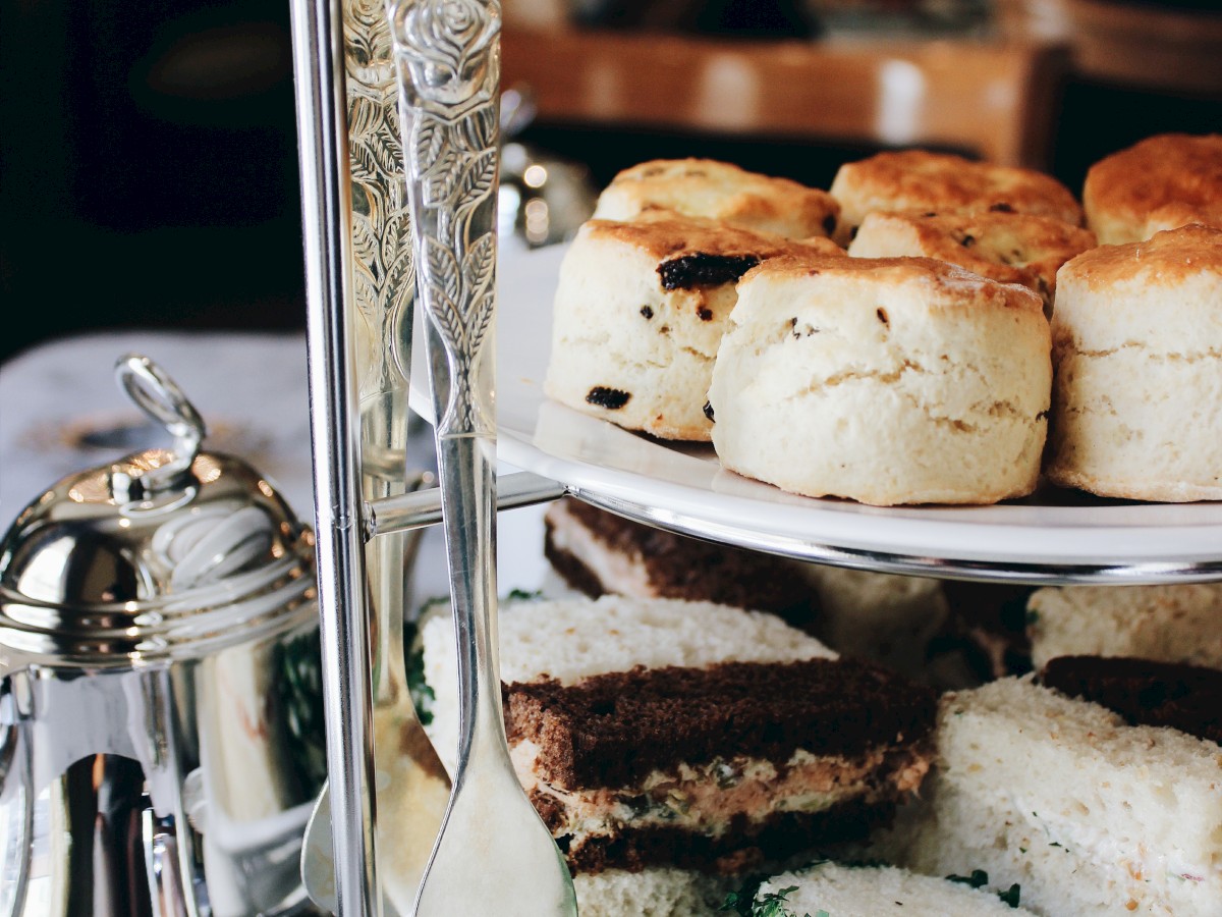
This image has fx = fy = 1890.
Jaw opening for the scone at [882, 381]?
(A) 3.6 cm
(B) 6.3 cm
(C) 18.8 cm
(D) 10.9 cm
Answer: B
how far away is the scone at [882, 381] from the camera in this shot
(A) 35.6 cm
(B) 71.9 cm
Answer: A
